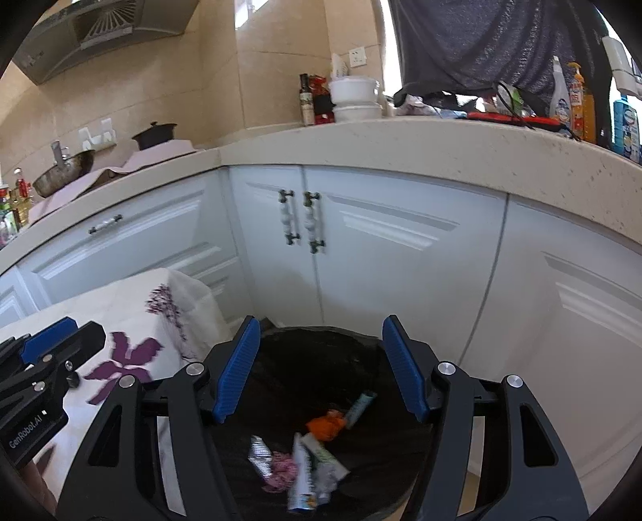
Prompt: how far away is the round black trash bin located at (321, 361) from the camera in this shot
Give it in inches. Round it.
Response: 13 in

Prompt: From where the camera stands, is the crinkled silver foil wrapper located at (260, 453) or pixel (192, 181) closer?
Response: the crinkled silver foil wrapper located at (260, 453)

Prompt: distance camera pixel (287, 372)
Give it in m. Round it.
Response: 0.32 m

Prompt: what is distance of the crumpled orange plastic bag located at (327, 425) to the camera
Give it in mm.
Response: 294 mm

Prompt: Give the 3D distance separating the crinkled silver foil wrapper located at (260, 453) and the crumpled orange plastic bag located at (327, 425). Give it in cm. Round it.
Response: 10 cm

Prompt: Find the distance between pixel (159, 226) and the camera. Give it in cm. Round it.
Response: 62 cm

